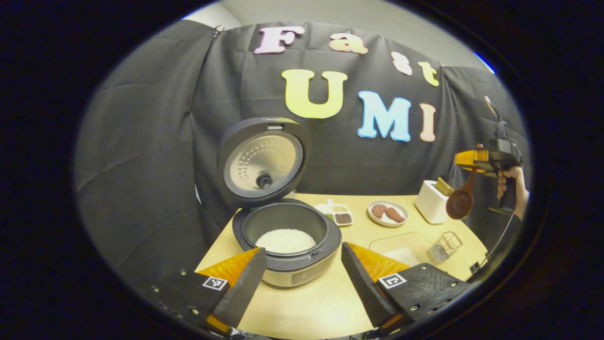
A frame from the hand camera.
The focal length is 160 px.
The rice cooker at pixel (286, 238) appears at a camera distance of 18 in.
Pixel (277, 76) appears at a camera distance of 29 in.
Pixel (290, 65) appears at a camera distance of 28 in.
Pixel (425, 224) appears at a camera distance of 22 in.
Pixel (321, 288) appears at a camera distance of 12 in.
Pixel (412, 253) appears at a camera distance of 16 in.
